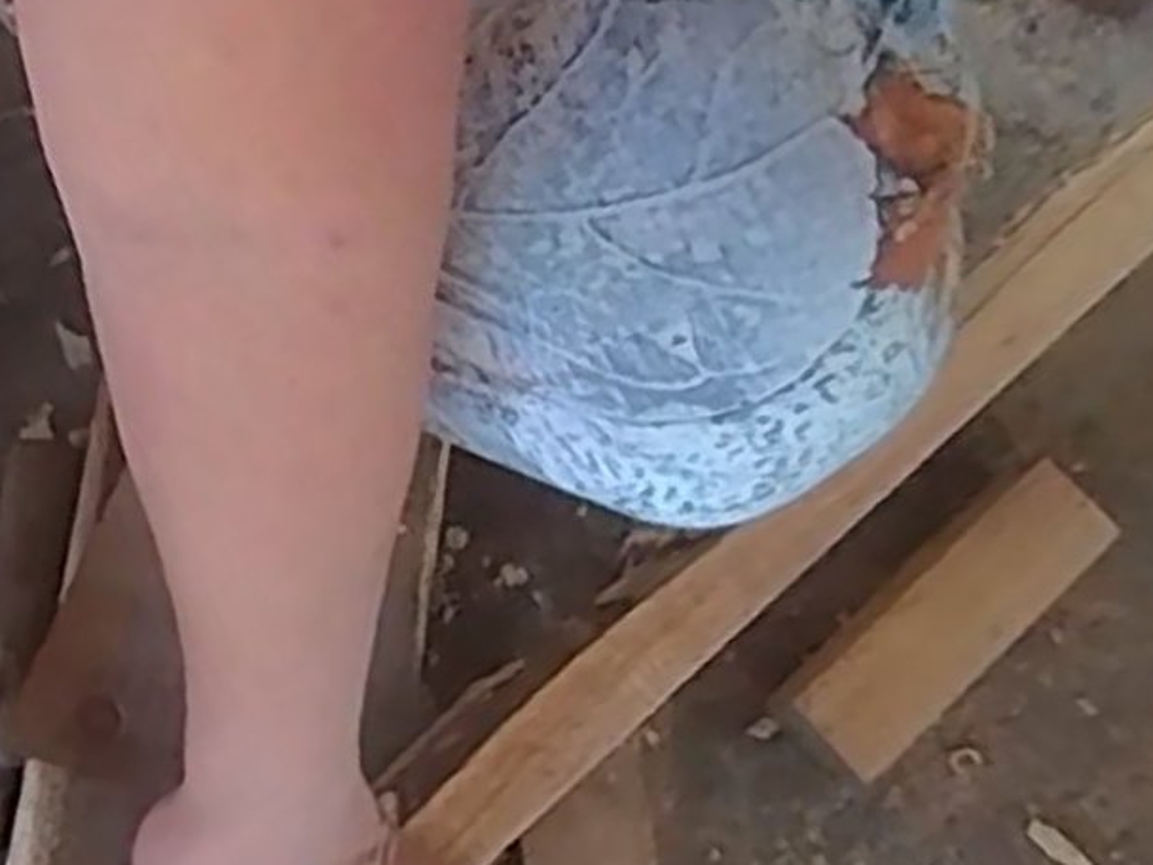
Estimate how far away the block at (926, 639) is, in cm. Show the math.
Edges: (818, 744), (1078, 485)
Physical span ≈ 13.3 cm
Apparent span = √((1078 − 818)² + (744 − 485)²) = 367 px
Focal length ≈ 1450 px
Distance = focal length × physical span / apparent span = 1450 × 13.3 / 367 = 52.5 cm
